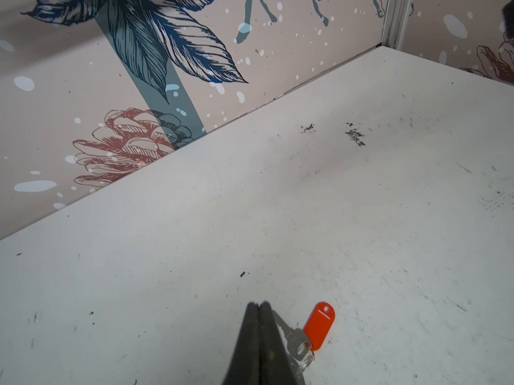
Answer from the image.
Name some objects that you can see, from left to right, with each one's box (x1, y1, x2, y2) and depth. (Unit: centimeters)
silver key: [272, 311, 312, 361]; 23.5 cm
orange key tag: [304, 302, 335, 352]; 24.0 cm

